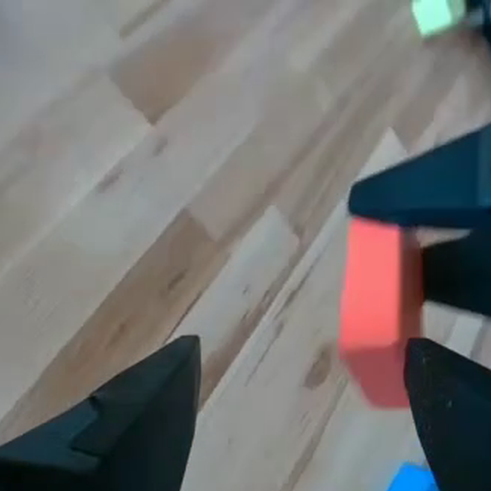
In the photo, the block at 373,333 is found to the right of the gripper.
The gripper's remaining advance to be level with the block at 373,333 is 7 millimetres.
